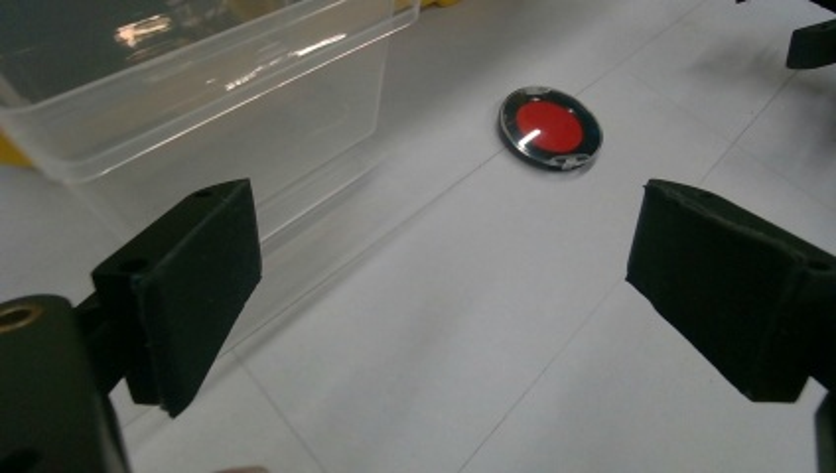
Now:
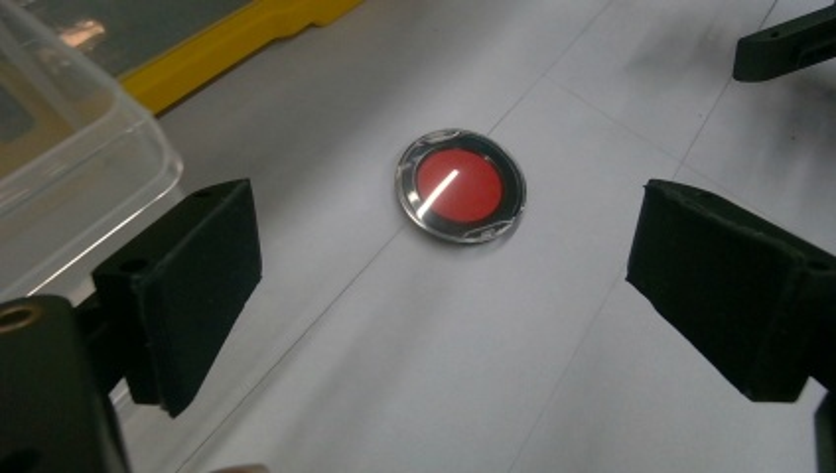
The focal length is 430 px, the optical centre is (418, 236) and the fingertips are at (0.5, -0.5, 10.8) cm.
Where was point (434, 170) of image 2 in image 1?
[530, 113]
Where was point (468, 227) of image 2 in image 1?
[555, 154]
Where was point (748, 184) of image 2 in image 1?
[793, 167]
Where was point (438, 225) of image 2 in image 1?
[531, 150]
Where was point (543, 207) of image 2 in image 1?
[613, 156]
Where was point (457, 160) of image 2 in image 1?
[547, 109]
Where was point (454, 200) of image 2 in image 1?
[545, 135]
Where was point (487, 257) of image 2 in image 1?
[567, 183]
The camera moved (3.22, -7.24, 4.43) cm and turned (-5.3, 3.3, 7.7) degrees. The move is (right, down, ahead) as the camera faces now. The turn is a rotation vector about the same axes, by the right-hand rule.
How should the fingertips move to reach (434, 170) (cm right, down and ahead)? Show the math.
In image 1: (530, 113)
Lens distortion: small
Corrected for the turn = (530, 113) rotated by (5.3, -3.3, -7.7) degrees = (487, 58)
Disparity in y = 58 - 170 = -112 px
Pixels from centre = 58 - 236 = -178 px
Depth = (focal length * move down - pixels from centre * move ahead) / disparity = (430 * (-7.24) - (-178) * 4.43) / (-112) = (-3113.2 - (-788.54)) / (-112) = -2324.66 / (-112) = 20.8 cm
Right of the camera = (x - centre x) * depth / focal length = (434 - 418) * 20.8 / 430 = 0.8 cm
Down from the camera = (y - centre y) * depth / focal length = (170 - 236) * 20.8 / 430 = -3.2 cm
From the fingertips = (right, down, depth) - fingertips = (0.8, -3.2, 20.8) - (0.5, -0.5, 10.8) = (0.3, -2.7, 10.0) cm
Would the fingertips close on that exact spot? no
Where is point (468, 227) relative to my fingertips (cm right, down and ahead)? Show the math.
In image 1: (555, 154)
Lens distortion: small
Corrected for the turn = (555, 154) rotated by (5.3, -3.3, -7.7) degrees = (516, 97)
Disparity in y = 97 - 227 = -130 px
Pixels from centre = 97 - 236 = -139 px
Depth = (focal length * move down - pixels from centre * move ahead) / disparity = (430 * (-7.24) - (-139) * 4.43) / (-130) = (-3113.2 - (-615.77)) / (-130) = -2497.43 / (-130) = 19.2 cm
Right of the camera = (x - centre x) * depth / focal length = (468 - 418) * 19.2 / 430 = 2.2 cm
Down from the camera = (y - centre y) * depth / focal length = (227 - 236) * 19.2 / 430 = -0.4 cm
From the fingertips = (right, down, depth) - fingertips = (2.2, -0.4, 19.2) - (0.5, -0.5, 10.8) = (1.7, 0.1, 8.4) cm
Would the fingertips close on that exact spot? no
